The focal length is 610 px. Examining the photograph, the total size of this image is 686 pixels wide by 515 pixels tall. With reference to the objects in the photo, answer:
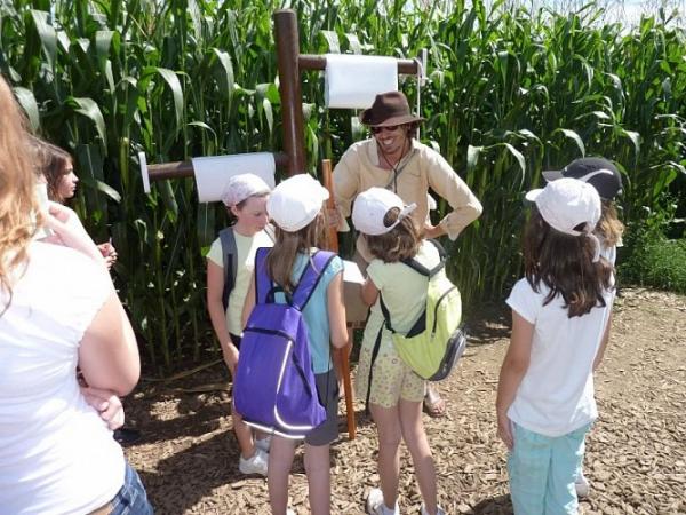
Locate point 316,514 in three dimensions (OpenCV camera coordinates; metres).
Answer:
(-0.09, 0.89, 2.12)

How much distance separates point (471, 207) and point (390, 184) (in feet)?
1.34

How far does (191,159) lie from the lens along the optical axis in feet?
7.70

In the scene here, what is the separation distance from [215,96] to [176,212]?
64cm

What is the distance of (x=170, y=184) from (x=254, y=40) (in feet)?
2.93

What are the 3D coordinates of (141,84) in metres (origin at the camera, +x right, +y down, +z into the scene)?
(-0.88, -0.75, 2.64)

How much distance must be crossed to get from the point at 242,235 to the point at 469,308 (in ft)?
7.98

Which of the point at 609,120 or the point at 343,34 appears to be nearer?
the point at 343,34

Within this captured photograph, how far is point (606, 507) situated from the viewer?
245cm

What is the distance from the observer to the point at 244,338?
1.86 m

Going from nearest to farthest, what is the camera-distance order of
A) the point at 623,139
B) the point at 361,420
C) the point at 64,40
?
1. the point at 64,40
2. the point at 361,420
3. the point at 623,139

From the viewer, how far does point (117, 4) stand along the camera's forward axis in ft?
9.02

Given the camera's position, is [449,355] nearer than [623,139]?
Yes

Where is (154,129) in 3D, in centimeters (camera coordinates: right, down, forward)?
(-92, -62, 297)

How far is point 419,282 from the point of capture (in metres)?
2.05

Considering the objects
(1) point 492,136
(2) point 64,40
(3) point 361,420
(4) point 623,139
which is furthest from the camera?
(4) point 623,139

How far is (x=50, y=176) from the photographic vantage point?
2.05 meters

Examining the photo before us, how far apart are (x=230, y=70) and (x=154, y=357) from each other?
5.47 feet

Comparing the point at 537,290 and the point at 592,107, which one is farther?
the point at 592,107

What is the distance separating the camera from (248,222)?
7.59ft

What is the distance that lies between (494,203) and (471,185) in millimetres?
326

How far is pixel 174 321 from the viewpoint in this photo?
10.8ft

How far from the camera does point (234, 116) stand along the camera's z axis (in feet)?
9.88
